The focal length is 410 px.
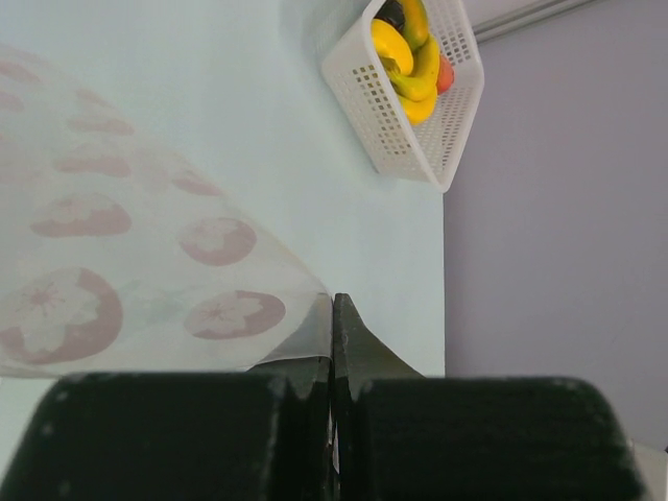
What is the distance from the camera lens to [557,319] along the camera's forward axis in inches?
28.37

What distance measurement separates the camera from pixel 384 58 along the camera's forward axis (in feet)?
1.882

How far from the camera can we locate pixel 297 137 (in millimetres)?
494

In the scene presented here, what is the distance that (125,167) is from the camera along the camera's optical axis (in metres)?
0.340

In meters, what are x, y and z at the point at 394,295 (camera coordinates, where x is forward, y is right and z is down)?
(0.654, 0.093, 0.076)

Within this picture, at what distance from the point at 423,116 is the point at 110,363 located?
559 mm

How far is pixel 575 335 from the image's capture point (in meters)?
0.701

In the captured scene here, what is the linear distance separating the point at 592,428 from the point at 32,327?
33.9 centimetres

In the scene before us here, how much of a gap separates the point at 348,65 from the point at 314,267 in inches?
9.78

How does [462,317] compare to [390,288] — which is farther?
[462,317]

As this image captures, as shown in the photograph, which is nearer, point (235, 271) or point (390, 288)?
point (235, 271)

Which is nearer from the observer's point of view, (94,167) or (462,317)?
(94,167)

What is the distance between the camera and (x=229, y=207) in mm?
414

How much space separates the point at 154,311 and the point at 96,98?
0.175m

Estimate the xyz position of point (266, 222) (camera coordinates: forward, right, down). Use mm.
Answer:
(447, -75, -28)

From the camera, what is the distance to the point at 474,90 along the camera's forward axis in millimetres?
735

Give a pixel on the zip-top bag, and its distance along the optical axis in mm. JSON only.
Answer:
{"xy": [158, 262], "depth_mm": 358}

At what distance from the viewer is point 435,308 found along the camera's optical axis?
2.526 feet
